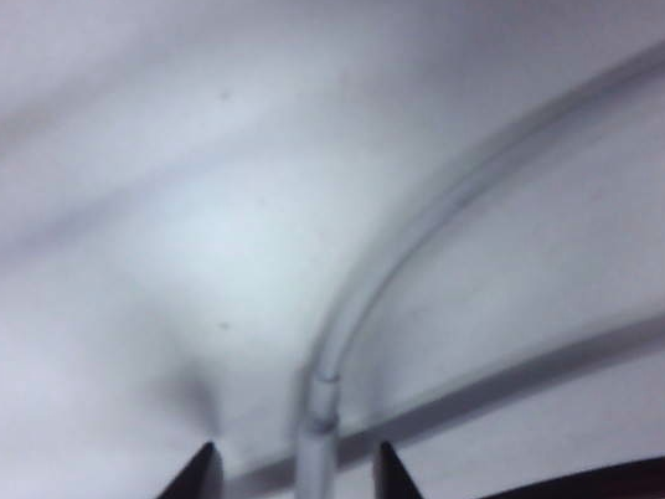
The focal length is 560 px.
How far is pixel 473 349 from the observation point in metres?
0.11

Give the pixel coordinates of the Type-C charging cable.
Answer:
(442,209)

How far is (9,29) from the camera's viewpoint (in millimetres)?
76

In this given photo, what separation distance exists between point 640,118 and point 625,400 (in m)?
0.06

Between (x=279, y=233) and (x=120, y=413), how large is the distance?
48mm

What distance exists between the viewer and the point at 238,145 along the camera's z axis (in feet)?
0.28

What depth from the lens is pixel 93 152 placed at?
0.08 meters

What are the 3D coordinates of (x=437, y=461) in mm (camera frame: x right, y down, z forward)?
(22, 45, 122)

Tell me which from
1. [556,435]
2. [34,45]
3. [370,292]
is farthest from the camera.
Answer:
[556,435]

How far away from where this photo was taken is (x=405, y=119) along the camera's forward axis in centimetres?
8.6

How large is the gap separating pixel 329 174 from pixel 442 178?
0.02 m

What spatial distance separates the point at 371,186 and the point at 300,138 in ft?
0.05

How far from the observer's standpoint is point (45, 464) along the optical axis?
11.2 centimetres

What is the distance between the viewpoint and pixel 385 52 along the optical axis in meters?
0.08

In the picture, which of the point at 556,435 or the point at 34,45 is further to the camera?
the point at 556,435

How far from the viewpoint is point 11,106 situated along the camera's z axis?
8.0 centimetres

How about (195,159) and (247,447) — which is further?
(247,447)

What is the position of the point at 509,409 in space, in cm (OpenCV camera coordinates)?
(3.6, 3.3, 11.7)
